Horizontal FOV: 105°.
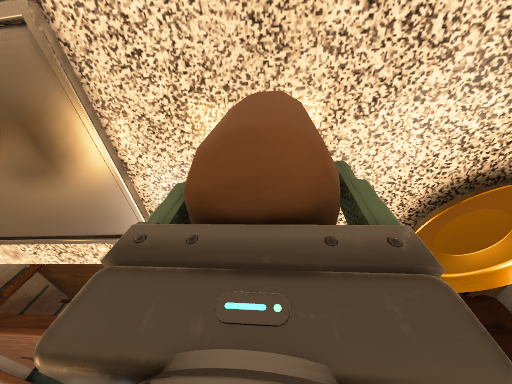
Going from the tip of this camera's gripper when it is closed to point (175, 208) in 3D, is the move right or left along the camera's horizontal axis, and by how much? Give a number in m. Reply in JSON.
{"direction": "left", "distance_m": 0.057}

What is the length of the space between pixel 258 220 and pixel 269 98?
10.4 cm

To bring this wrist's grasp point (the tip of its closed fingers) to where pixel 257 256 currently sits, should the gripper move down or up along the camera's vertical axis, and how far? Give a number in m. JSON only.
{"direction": "down", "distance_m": 0.036}

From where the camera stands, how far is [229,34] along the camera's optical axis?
0.285m

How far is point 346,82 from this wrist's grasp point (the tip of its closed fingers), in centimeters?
25.0

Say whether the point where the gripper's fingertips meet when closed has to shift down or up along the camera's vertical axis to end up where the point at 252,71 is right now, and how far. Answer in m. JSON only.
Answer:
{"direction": "up", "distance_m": 0.173}

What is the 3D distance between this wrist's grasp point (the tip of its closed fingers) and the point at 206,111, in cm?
24.3

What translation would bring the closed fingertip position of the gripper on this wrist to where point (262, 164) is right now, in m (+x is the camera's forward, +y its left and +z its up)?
(-0.082, 0.008, -0.004)

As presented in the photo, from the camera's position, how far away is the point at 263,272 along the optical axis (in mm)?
61

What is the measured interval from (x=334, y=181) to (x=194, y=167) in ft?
0.221

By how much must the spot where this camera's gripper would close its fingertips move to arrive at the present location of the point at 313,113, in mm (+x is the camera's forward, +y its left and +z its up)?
(174, -88, 119)

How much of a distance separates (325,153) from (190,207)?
0.071 metres

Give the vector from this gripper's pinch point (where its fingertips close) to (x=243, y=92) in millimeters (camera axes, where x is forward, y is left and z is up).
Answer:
(163, 31, 149)

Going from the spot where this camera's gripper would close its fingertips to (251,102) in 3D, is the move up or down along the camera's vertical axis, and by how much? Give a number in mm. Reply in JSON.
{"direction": "up", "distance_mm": 49}

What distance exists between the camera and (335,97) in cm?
32.1

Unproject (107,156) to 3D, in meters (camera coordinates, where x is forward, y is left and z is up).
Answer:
(0.388, 0.291, 0.070)

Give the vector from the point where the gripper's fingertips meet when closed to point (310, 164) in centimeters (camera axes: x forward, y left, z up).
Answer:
(-8.0, -1.2, -0.3)

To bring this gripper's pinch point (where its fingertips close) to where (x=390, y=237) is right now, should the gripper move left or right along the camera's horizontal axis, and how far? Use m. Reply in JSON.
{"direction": "right", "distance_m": 0.036}

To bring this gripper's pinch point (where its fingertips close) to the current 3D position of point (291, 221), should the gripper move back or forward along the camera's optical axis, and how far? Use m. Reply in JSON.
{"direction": "back", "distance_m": 0.079}

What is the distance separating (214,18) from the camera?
0.276 meters
